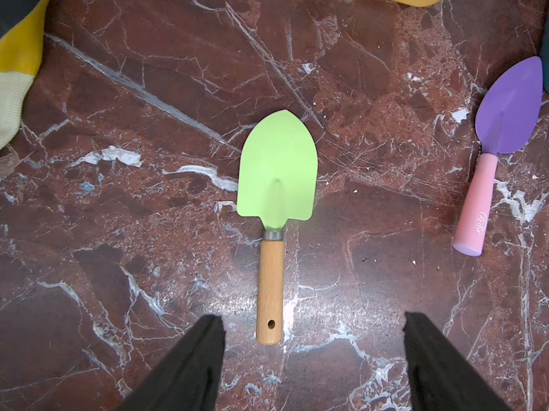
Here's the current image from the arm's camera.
Is a rightward move in the image the correct choice for getting from the purple shovel at pixel (x=509, y=108) to the green shovel at pixel (x=279, y=153)? no
To line up the gripper with the purple shovel at pixel (x=509, y=108), which way, right or left, should the purple shovel at pixel (x=509, y=108) be moved in the camera's view? left
